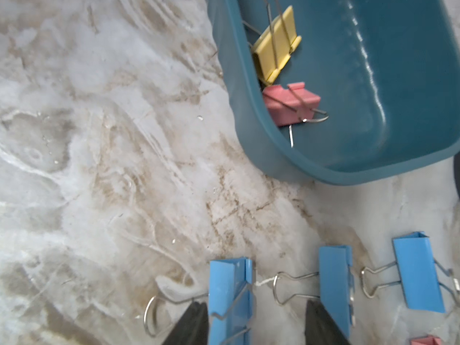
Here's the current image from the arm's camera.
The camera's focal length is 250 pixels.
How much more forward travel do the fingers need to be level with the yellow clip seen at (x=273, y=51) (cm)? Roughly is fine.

13 centimetres

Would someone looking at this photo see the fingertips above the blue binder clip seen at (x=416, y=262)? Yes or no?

no

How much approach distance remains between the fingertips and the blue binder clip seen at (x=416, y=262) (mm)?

79 millimetres

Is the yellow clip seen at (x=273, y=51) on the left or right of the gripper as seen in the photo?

right

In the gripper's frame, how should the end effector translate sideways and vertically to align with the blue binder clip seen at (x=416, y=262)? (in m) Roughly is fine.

0.12 metres to the right and 0.05 metres down

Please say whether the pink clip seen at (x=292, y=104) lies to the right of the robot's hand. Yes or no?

yes

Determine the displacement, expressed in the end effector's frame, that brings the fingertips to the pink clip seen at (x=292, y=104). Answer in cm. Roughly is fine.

2 centimetres to the right, 5 centimetres up and 11 centimetres forward

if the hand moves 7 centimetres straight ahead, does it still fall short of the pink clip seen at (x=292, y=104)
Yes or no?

yes

